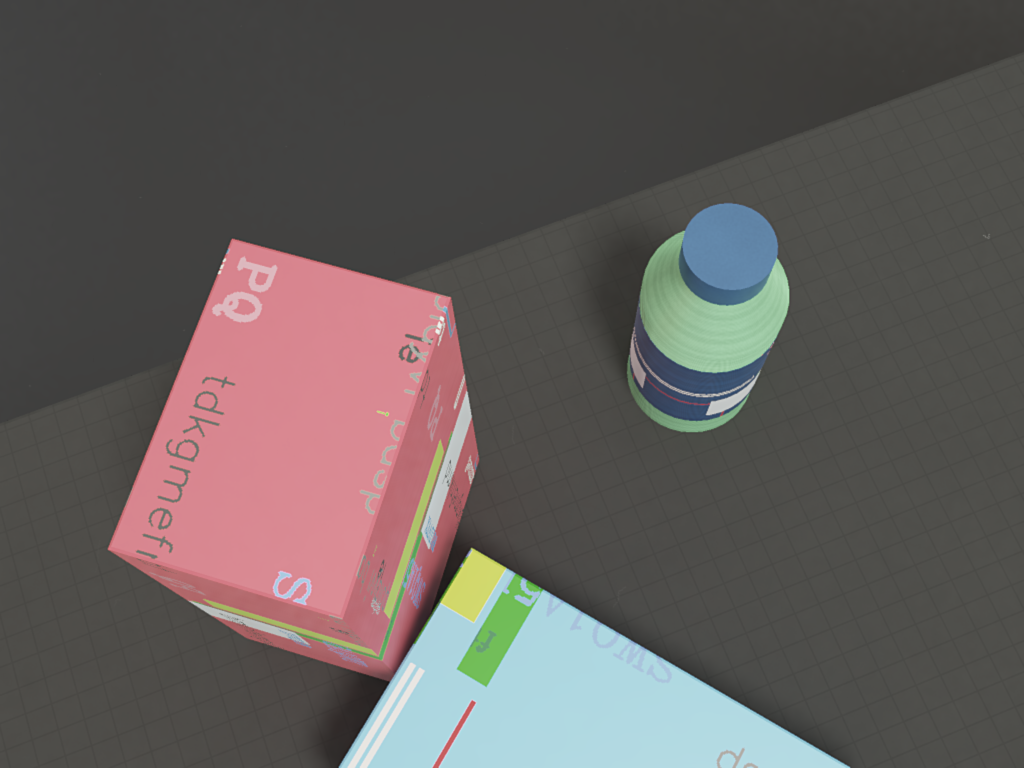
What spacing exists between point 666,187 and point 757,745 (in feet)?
0.789

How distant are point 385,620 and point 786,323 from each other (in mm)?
224

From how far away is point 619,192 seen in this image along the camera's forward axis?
1306 millimetres

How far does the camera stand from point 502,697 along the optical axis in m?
0.425

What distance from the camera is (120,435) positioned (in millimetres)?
521

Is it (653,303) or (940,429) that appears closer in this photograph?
(653,303)

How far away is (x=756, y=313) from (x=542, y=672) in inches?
5.41

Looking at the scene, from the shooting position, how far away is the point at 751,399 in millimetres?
520

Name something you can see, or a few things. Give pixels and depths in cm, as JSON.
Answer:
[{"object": "box", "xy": [309, 461], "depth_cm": 34.2}]

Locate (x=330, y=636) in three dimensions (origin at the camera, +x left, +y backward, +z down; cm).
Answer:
(5.4, -38.3, 7.5)

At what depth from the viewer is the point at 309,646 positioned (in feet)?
1.451

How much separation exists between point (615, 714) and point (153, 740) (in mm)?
179

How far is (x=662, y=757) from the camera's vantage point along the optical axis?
418 mm

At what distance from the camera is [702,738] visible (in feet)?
1.376

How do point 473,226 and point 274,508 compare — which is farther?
point 473,226

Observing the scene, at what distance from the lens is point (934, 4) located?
4.489 ft

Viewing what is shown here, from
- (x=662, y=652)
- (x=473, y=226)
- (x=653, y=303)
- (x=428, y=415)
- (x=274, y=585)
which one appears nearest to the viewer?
(x=274, y=585)

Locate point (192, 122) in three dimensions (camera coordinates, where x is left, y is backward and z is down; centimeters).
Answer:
(33.0, -134.3, -27.0)
